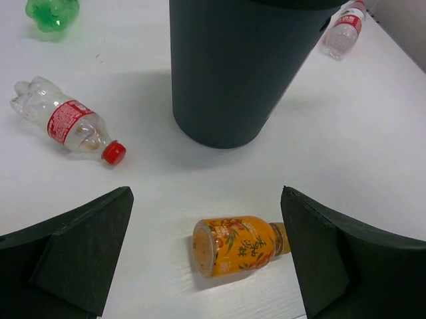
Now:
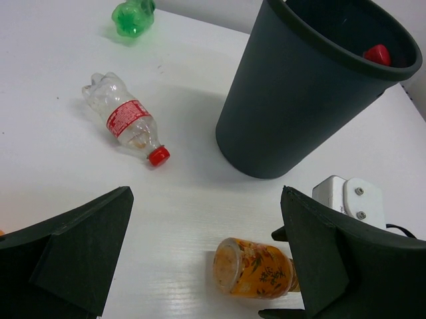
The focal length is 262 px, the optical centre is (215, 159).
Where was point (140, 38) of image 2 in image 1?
[68, 30]
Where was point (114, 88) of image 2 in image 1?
[43, 93]
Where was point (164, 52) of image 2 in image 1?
[99, 38]
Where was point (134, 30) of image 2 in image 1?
[58, 22]
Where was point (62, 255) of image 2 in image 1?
on the gripper
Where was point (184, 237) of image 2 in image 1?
[159, 229]
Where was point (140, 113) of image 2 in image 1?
[80, 114]
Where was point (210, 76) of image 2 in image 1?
[155, 53]
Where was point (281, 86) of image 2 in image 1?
[210, 46]
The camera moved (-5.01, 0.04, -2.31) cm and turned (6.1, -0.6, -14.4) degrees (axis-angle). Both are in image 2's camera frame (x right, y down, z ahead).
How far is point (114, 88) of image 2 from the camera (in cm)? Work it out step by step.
In image 1: (43, 93)
Lens distortion: small
Without the rotation = (43, 93) rotated by (-6.1, 0.6, 14.4) degrees = (69, 83)
Disparity in x = 69 - 114 = -45 px
Pixels from centre = 69 - 215 = -146 px
Depth = (focal length * move right - pixels from centre * move ahead) / disparity = (262 * (-5.01) - (-146) * (-2.31)) / (-45) = (-1312.62 - 337.26) / (-45) = -1649.88 / (-45) = 36.7 cm
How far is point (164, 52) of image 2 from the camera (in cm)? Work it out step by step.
In image 1: (99, 38)
Lens distortion: small
Without the rotation = (99, 38) rotated by (-6.1, 0.6, 14.4) degrees = (136, 48)
Disparity in x = 136 - 164 = -28 px
Pixels from centre = 136 - 215 = -79 px
Depth = (focal length * move right - pixels from centre * move ahead) / disparity = (262 * (-5.01) - (-79) * (-2.31)) / (-28) = (-1312.62 - 182.49) / (-28) = -1495.11 / (-28) = 53.4 cm
